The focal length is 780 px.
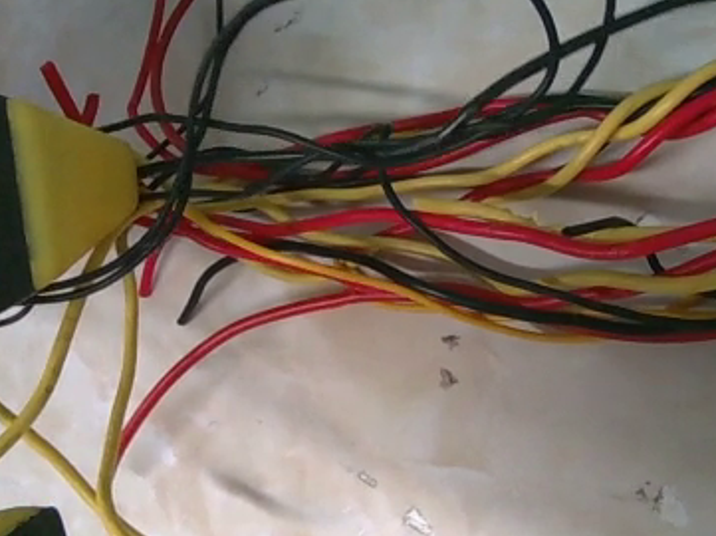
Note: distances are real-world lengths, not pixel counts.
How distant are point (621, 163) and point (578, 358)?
0.04 meters

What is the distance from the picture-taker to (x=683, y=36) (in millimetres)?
161

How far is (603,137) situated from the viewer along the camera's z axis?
15.6cm

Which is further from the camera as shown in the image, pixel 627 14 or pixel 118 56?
pixel 118 56

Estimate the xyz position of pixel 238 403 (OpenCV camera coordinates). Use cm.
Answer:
(-3.0, 3.5, 20.7)

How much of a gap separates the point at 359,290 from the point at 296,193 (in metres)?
0.03

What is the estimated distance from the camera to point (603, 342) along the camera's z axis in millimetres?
156

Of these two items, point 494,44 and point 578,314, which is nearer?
point 578,314

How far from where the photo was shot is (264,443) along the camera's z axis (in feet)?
0.65

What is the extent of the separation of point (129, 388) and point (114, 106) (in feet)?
0.33

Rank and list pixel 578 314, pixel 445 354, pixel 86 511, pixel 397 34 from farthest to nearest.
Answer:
1. pixel 86 511
2. pixel 397 34
3. pixel 445 354
4. pixel 578 314

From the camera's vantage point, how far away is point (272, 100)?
0.23 metres

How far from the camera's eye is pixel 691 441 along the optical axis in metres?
0.14

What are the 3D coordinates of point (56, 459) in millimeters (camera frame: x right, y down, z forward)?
(-82, 52, 222)

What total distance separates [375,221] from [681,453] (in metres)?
0.09

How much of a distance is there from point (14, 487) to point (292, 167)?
0.454 ft

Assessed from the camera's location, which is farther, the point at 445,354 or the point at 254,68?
the point at 254,68

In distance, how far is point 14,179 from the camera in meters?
0.14

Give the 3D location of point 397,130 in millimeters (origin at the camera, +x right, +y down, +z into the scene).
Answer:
(10, -35, 197)

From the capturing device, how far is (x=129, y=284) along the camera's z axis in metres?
0.22

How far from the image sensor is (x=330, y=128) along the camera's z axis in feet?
0.69

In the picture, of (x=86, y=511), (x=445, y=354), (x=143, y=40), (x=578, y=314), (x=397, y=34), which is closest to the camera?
(x=578, y=314)

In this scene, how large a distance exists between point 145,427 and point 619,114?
152 mm
